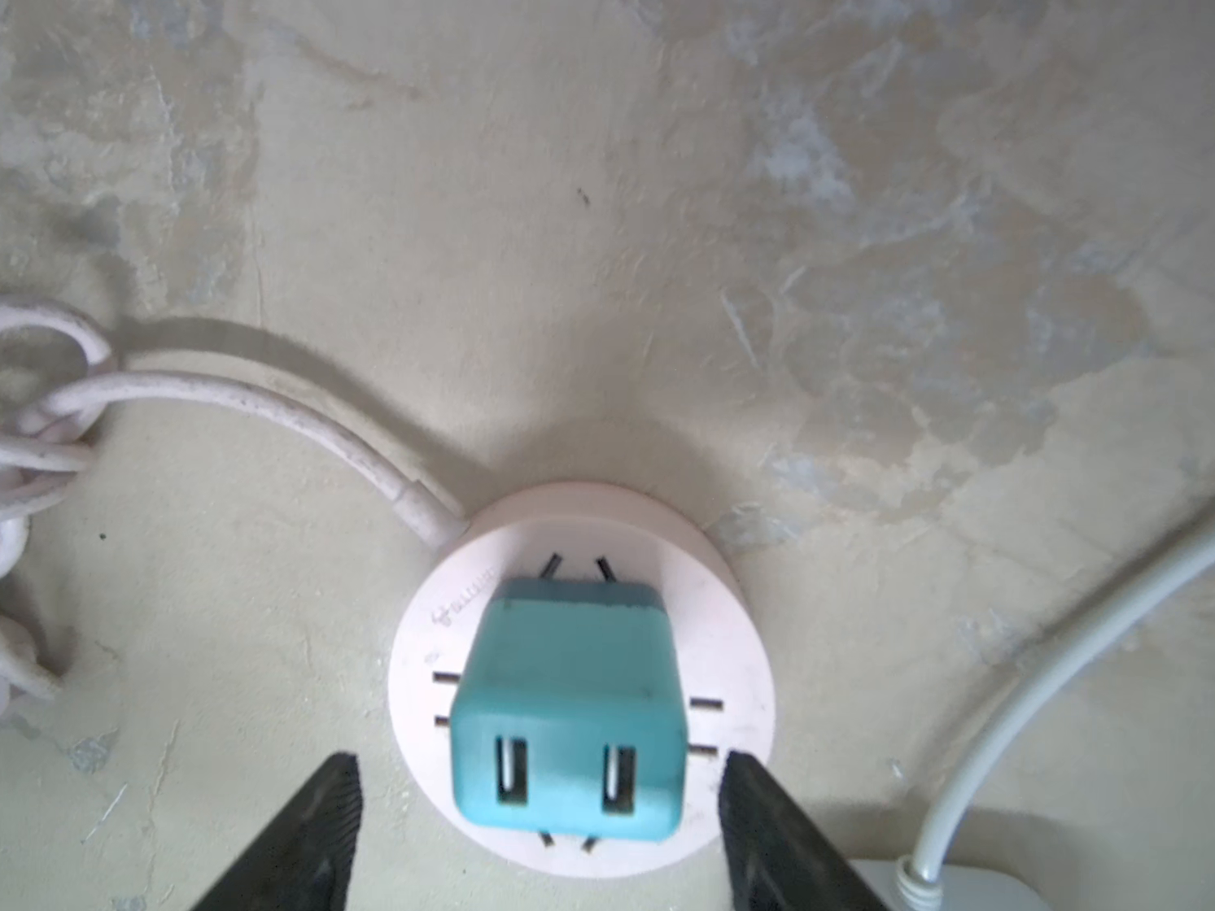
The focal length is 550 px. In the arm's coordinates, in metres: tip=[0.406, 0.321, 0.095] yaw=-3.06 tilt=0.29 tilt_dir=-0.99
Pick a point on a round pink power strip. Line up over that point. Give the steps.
Round pink power strip: pixel (742, 668)
Going straight down, the gripper lands at: (535, 796)
Offset right in the picture ≈ 0.045 m
Offset up in the picture ≈ -0.001 m
Picture right, in the arm's axes = (cos(yaw), sin(yaw)) = (cos(-3.06), sin(-3.06)) = (-0.997, -0.082)
Picture up, in the arm's axes = (-sin(yaw), cos(yaw)) = (0.082, -0.997)
Move = offset right × picture right + offset up × picture up = 0.045 × (-0.997, -0.082) + (-0.001) × (0.082, -0.997) = (-0.045, -0.003) m
Target = tip + move = (0.406, 0.321) + (-0.045, -0.003) = (0.361, 0.318) m
Distance to move = √((-0.045)² + (-0.003)²) = 0.045 m
Lined up before the move (within 0.02 m)? 0.045 ≥ 0.02, so no
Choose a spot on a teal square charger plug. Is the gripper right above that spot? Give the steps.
Teal square charger plug: pixel (567, 718)
Going straight down, the gripper lands at: (535, 796)
Offset right in the picture ≈ 0.006 m
Offset up in the picture ≈ 0.015 m
Picture right, in the arm's axes = (cos(yaw), sin(yaw)) = (cos(-3.06), sin(-3.06)) = (-0.997, -0.082)
Picture up, in the arm's axes = (-sin(yaw), cos(yaw)) = (0.082, -0.997)
Move = offset right × picture right + offset up × picture up = 0.006 × (-0.997, -0.082) + 0.015 × (0.082, -0.997) = (-0.005, -0.015) m
Target = tip + move = (0.406, 0.321) + (-0.005, -0.015) = (0.401, 0.306) m
Distance to move = √((-0.005)² + (-0.015)²) = 0.016 m
Lined up (within 0.02 m)? 0.016 < 0.02, so yes
